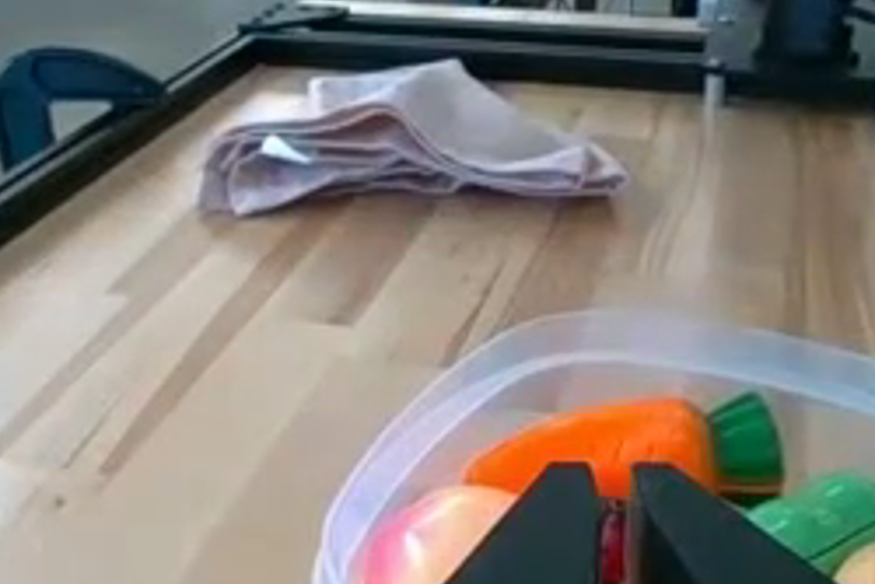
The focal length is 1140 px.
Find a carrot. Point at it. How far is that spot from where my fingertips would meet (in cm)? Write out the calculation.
Where the fingertips would meet: at (632, 525), depth ≈ 11.0 cm
Carrot: at (715, 442), depth ≈ 32.5 cm
Ahead = object depth - fingertip depth = 32.5 - 11.0 = 21.5 cm
Right of the fingertips ≈ 4.4 cm
Down from the fingertips ≈ 1.4 cm
Distance = sqrt(ahead^2 + right^2 + down^2) = sqrt(21.5^2 + 4.4^2 + 1.4^2) = 22.0 cm
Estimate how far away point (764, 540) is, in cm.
8.8
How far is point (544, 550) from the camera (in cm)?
8.5
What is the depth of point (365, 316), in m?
0.471
